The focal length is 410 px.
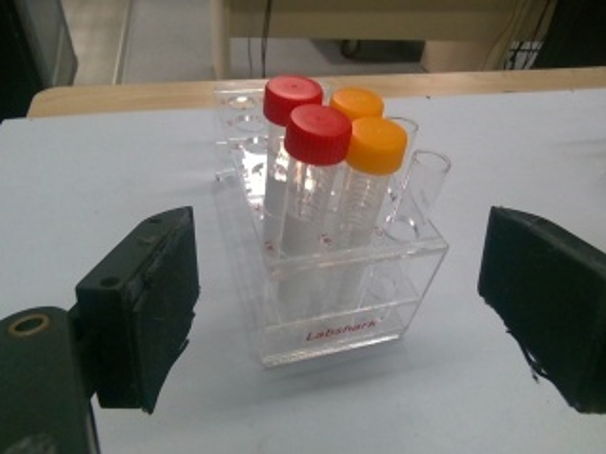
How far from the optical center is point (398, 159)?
140mm

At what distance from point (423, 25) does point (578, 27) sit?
0.513 m

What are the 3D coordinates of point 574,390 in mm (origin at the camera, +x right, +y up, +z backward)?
(50, -30, -76)

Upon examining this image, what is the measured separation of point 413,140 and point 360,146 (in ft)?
0.835

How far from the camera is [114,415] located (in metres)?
0.177

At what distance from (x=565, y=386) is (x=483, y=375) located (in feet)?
0.482

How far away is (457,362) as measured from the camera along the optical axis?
0.215m

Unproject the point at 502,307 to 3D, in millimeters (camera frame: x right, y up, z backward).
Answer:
(47, -19, -97)

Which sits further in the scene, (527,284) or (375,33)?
(375,33)

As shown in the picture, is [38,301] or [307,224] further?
[38,301]

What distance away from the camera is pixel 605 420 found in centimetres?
20.1

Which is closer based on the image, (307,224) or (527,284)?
(527,284)

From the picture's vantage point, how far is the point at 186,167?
0.312 metres

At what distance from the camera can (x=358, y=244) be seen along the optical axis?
0.170 metres

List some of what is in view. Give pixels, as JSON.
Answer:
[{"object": "clear rack", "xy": [341, 284]}]

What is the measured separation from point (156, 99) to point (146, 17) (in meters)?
2.459

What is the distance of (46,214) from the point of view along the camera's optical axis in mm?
260

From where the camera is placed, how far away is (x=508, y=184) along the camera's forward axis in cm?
33.9
